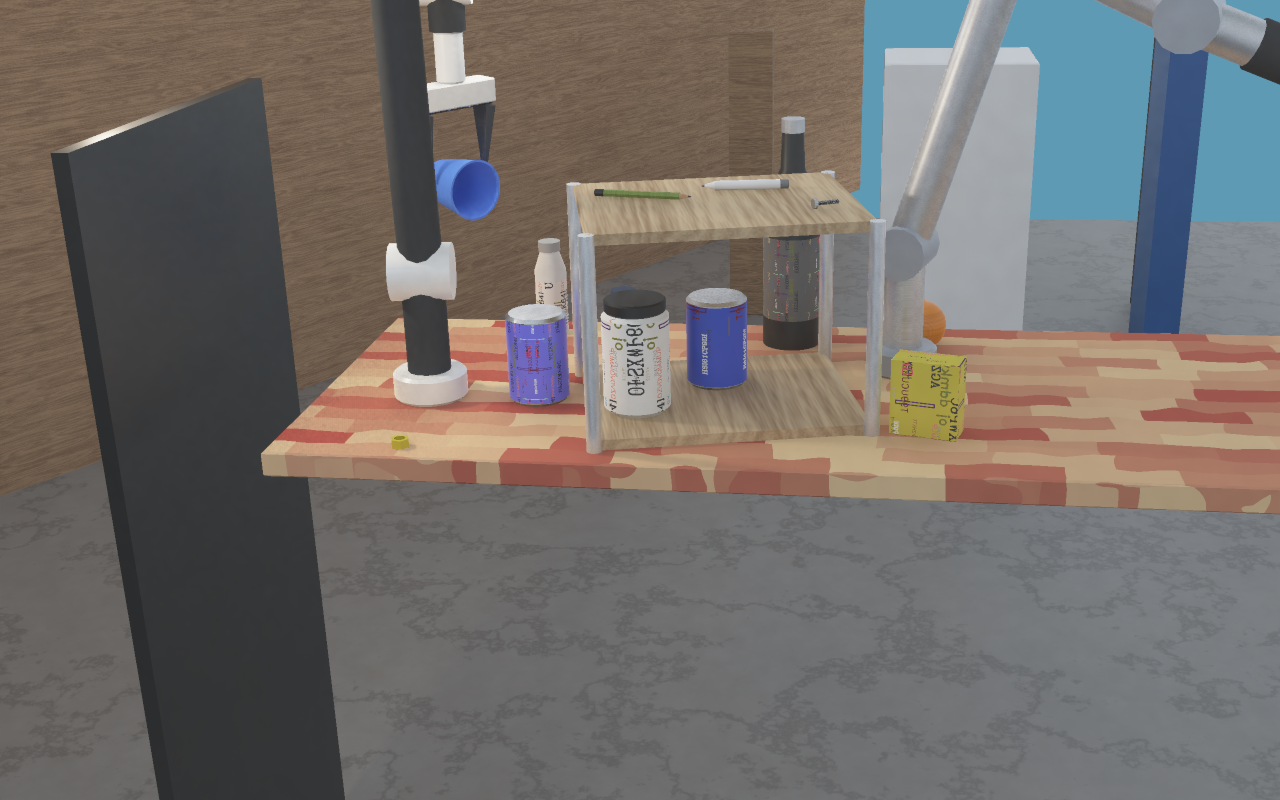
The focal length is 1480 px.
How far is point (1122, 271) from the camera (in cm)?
543.8
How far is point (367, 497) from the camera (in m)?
3.722
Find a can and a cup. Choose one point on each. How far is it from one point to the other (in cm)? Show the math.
Can: pixel (716, 338), depth ≈ 177.0 cm
Cup: pixel (467, 187), depth ≈ 222.8 cm
Offset across the image ≈ 42.9 cm
Depth offset = 222.8 - 177.0 = 45.8 cm
Straight-line distance = √(offset across the image² + depth offset²) = √(42.9² + 45.8²) = 62.8 cm
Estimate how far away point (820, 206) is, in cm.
166.7
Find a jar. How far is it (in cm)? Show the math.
Pixel: (636, 353)
Edges: (634, 290), (637, 417)
Size in pixels = √((637 - 634)² + (417 - 290)²) = 127 px
Real size ≈ 14.6 cm
Depth = focal length × real size / size in pixels = 1480 × 14.6 / 127 = 170.1 cm
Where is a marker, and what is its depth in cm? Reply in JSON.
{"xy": [748, 184], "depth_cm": 175.1}
